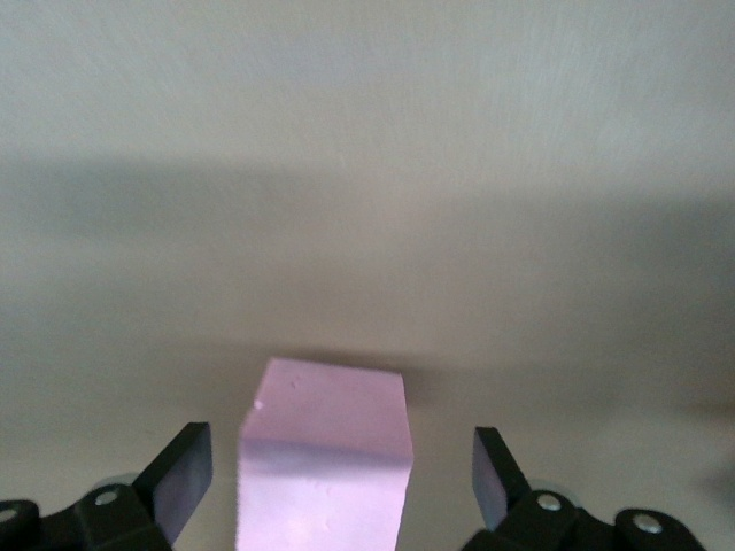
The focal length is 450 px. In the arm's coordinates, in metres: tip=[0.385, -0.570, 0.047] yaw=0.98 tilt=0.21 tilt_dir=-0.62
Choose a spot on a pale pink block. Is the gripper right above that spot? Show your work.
Pale pink block: pixel (325, 439)
Spot straight below the gripper: (343, 448)
Gap right in the image ≈ -0.006 m
Gap up in the image ≈ 0.011 m
Image right, in the arm's axes = (cos(yaw), sin(yaw)) = (cos(0.98), sin(0.98)) = (0.557, 0.830)
Image up, in the arm's axes = (-sin(yaw), cos(yaw)) = (-0.830, 0.557)
Move = gap right * image right + gap up * image up = -0.006 * (0.557, 0.830) + 0.011 * (-0.830, 0.557) = (-0.012, 0.001) m
Goal = tip + move = (0.385, -0.570) + (-0.012, 0.001) = (0.373, -0.569) m
Length of the move = sqrt((-0.012)^2 + 0.001^2) = 0.012 m
Lined up (within 0.02 m)? 0.012 < 0.02, so yes
